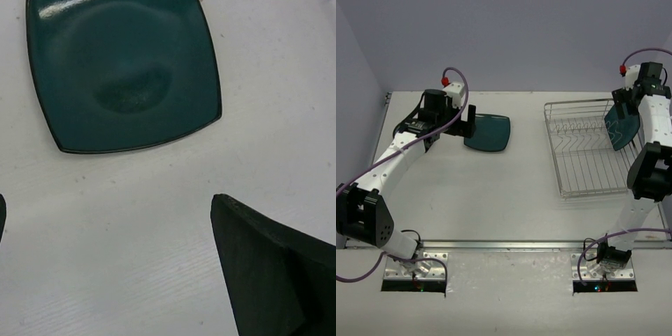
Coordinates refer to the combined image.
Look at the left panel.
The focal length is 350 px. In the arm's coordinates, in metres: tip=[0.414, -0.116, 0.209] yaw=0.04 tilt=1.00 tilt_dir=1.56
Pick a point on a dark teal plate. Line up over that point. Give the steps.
Dark teal plate: at (123, 59)
Spot straight below the gripper: (100, 202)
Error right in the picture ≈ 0.022 m
Error up in the picture ≈ 0.142 m
Picture right, in the arm's axes = (cos(yaw), sin(yaw)) = (cos(0.04), sin(0.04)) = (0.999, 0.040)
Picture up, in the arm's axes = (-sin(yaw), cos(yaw)) = (-0.040, 0.999)
Move = error right × picture right + error up × picture up = 0.022 × (0.999, 0.040) + 0.142 × (-0.040, 0.999) = (0.016, 0.143) m
New position = tip + move = (0.414, -0.116) + (0.016, 0.143) = (0.430, 0.027) m
Length of the move = √(0.016² + 0.143²) = 0.144 m
Lined up to begin with (within 0.02 m)? 0.144 ≥ 0.02, so no
